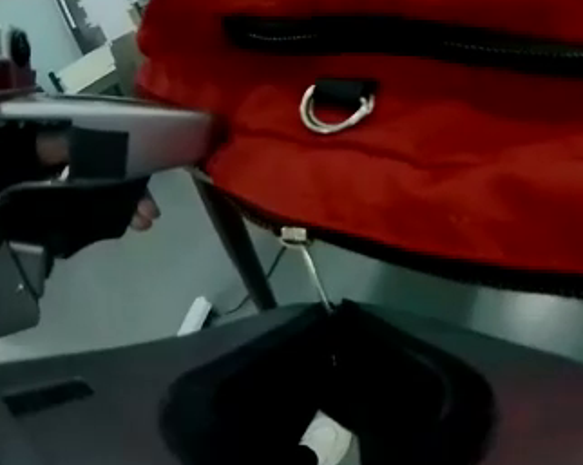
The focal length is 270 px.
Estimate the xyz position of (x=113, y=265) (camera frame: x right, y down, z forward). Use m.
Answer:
(-0.978, 0.209, 1.441)

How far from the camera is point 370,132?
0.10 metres

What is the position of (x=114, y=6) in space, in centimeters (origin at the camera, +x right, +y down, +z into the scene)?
(-184.4, -205.5, 191.5)

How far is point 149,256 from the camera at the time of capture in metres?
1.36

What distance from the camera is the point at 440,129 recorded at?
0.08 meters

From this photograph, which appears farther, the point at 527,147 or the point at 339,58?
the point at 339,58

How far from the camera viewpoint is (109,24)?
197.0 centimetres

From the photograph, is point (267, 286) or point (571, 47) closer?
point (571, 47)

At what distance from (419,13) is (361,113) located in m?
0.04

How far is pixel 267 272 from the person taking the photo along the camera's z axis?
1.05 m

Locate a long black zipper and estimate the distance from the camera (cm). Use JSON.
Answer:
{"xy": [471, 51], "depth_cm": 6.7}

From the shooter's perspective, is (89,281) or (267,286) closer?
(267,286)

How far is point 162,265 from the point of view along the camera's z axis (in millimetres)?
1292

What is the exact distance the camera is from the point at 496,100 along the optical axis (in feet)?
0.23

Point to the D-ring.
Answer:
[339,105]

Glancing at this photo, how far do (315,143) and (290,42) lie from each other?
4.8 centimetres

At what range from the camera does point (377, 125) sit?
95mm

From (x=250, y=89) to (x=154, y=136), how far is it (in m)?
0.06

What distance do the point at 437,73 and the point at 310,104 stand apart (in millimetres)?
55
